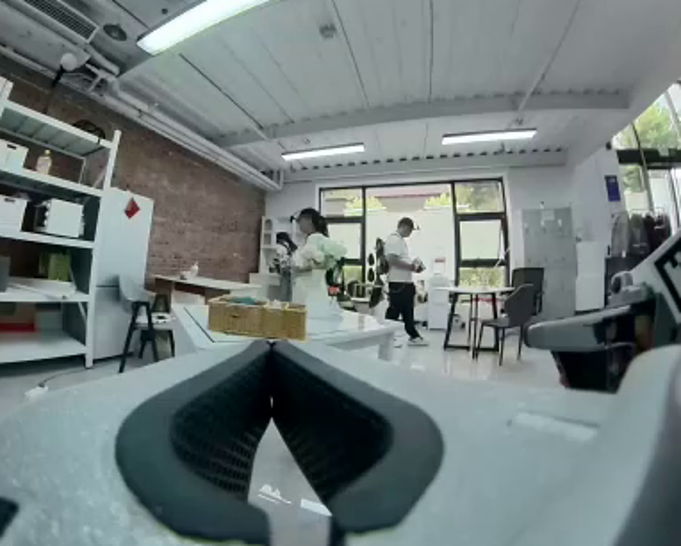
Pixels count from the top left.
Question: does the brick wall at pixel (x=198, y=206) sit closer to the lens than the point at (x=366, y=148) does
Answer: Yes.

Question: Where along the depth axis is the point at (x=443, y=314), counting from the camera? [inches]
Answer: Roughly 182.1 inches.

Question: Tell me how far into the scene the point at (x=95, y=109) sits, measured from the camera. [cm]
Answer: Roughly 166.7 centimeters.

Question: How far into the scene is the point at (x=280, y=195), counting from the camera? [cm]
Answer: Roughly 537.5 centimeters.

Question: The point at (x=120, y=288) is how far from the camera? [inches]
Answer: Roughly 67.5 inches.

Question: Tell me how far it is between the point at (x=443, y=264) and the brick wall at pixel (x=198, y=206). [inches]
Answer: Roughly 172.2 inches.

